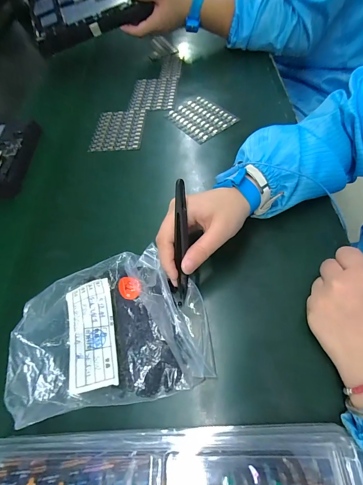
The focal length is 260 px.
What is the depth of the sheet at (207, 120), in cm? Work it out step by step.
Edges: (166, 115), (239, 120)
Actual size ≈ 12.0 cm
Size in the image = √((239 - 166)² + (120 - 115)²) = 73 px
Depth = focal length × actual size / size in the image = 260 × 12.0 / 73 = 42.7 cm
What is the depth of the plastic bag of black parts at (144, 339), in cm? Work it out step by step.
Edges: (7, 365), (207, 315)
Actual size ≈ 18.6 cm
Size in the image = √((207 - 7)² + (365 - 315)²) = 206 px
Depth = focal length × actual size / size in the image = 260 × 18.6 / 206 = 23.5 cm
